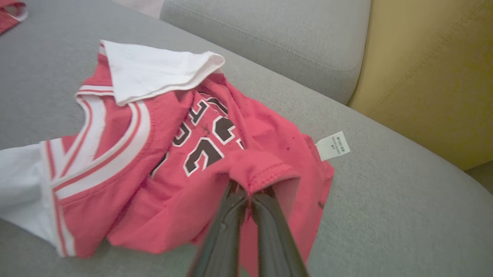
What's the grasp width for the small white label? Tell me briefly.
The small white label is roughly 1.2 inches across.
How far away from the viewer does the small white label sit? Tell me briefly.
From the lens, the small white label is about 8.1 inches away.
